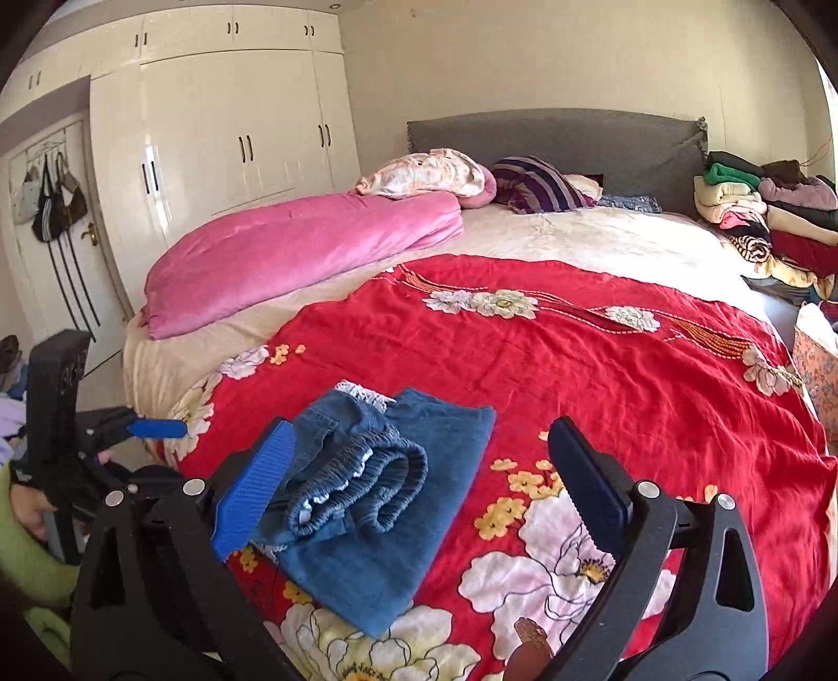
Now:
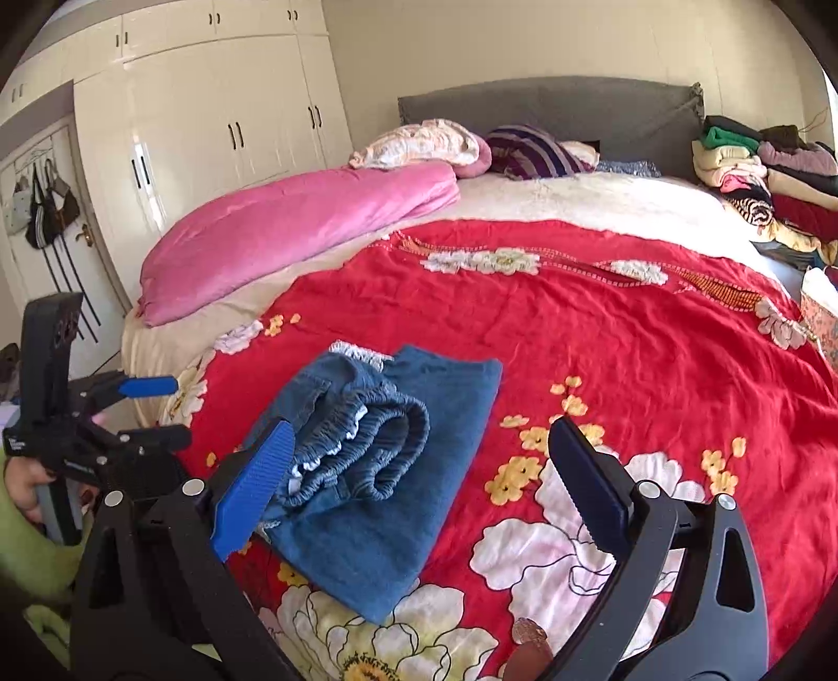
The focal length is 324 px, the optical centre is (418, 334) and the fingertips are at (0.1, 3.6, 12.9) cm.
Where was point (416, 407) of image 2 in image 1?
[416, 451]
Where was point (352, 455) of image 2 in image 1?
[358, 492]
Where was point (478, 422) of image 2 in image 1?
[471, 466]
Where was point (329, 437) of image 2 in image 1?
[337, 475]
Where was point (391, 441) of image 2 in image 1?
[392, 479]
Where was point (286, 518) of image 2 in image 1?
[294, 543]
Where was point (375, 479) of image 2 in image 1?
[378, 514]
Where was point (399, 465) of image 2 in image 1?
[399, 502]
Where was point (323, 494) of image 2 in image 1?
[330, 525]
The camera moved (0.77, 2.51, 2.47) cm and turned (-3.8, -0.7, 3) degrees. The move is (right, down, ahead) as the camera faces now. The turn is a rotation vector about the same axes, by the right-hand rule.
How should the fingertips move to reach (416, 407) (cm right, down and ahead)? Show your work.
In image 1: (416, 451)
Lens distortion: too large to triangulate
Estimated depth ≈ 23.3 cm
Right of the camera ≈ -0.1 cm
Down from the camera ≈ 5.4 cm
Offset = (right, down, depth) − fingertips = (-0.1, 5.4, 23.3) − (0.1, 3.6, 12.9) = (-0.2, 1.8, 10.4) cm
Between the fingers? no
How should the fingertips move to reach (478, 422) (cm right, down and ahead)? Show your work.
In image 1: (471, 466)
Lens distortion: too large to triangulate
Estimated depth ≈ 24.7 cm
Right of the camera ≈ 4.8 cm
Down from the camera ≈ 7.0 cm
Offset = (right, down, depth) − fingertips = (4.8, 7.0, 24.7) − (0.1, 3.6, 12.9) = (4.7, 3.4, 11.8) cm
Between the fingers? no
